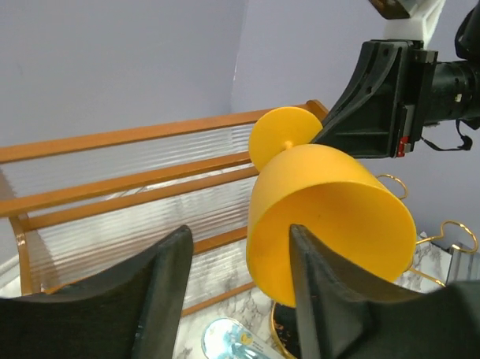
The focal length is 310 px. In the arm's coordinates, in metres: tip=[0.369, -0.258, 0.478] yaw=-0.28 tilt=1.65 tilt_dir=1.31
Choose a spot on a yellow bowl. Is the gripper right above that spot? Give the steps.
Yellow bowl: pixel (303, 181)
Spot straight below the gripper: (238, 237)
Offset right in the image ~ 0.028 m
Offset up in the image ~ 0.016 m
Image right, in the arm's axes = (cos(yaw), sin(yaw)) = (cos(-0.28), sin(-0.28)) = (0.961, -0.276)
Image up, in the arm's axes = (-sin(yaw), cos(yaw)) = (0.276, 0.961)
Move = offset right * image right + offset up * image up = 0.028 * (0.961, -0.276) + 0.016 * (0.276, 0.961) = (0.031, 0.008) m
Goal = tip + move = (0.369, -0.258) + (0.031, 0.008) = (0.400, -0.250) m
Length of the move = sqrt(0.031**2 + 0.008**2) = 0.032 m
Lined up (within 0.02 m)? 0.032 >= 0.02, so no
